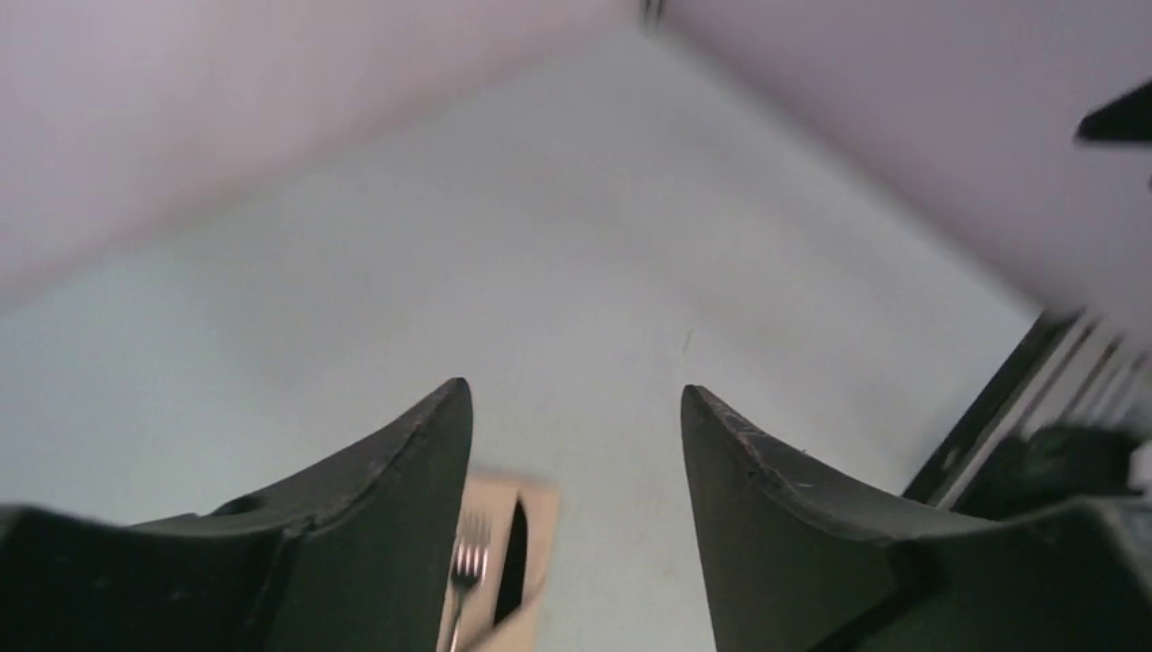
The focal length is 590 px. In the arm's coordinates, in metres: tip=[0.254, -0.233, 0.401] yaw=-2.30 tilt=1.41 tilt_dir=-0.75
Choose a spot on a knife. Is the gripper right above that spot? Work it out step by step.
Knife: pixel (510, 596)
Spot straight below the gripper: (527, 585)
Gap right in the image ≈ -0.014 m
Gap up in the image ≈ -0.010 m
Image right, in the arm's axes = (cos(yaw), sin(yaw)) = (cos(-2.30), sin(-2.30)) = (-0.666, -0.746)
Image up, in the arm's axes = (-sin(yaw), cos(yaw)) = (0.746, -0.666)
Move = gap right × image right + gap up × image up = -0.014 × (-0.666, -0.746) + (-0.010) × (0.746, -0.666) = (0.002, 0.017) m
Target = tip + move = (0.254, -0.233) + (0.002, 0.017) = (0.256, -0.216) m
Length of the move = √(0.002² + 0.017²) = 0.017 m
Lined up (within 0.02 m)? 0.017 < 0.02, so yes
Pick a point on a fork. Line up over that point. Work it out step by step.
Fork: pixel (469, 550)
Spot straight below the gripper: (527, 585)
Gap right in the image ≈ -0.050 m
Gap up in the image ≈ 0.026 m
Image right, in the arm's axes = (cos(yaw), sin(yaw)) = (cos(-2.30), sin(-2.30)) = (-0.666, -0.746)
Image up, in the arm's axes = (-sin(yaw), cos(yaw)) = (0.746, -0.666)
Move = gap right × image right + gap up × image up = -0.050 × (-0.666, -0.746) + 0.026 × (0.746, -0.666) = (0.053, 0.020) m
Target = tip + move = (0.254, -0.233) + (0.053, 0.020) = (0.307, -0.213) m
Length of the move = √(0.053² + 0.020²) = 0.057 m
Lined up to begin with (within 0.02 m)? 0.057 ≥ 0.02, so no
